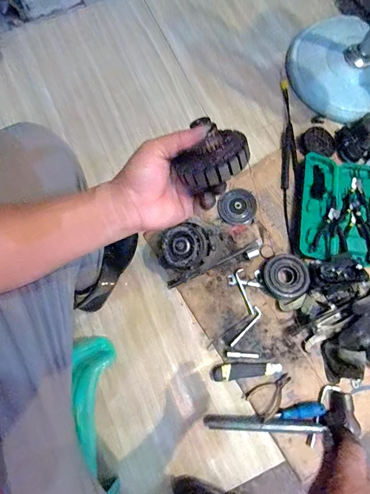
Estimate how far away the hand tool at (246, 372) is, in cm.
74.1
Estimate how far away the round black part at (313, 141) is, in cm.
90.2
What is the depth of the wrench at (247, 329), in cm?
77.0
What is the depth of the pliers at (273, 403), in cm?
72.8
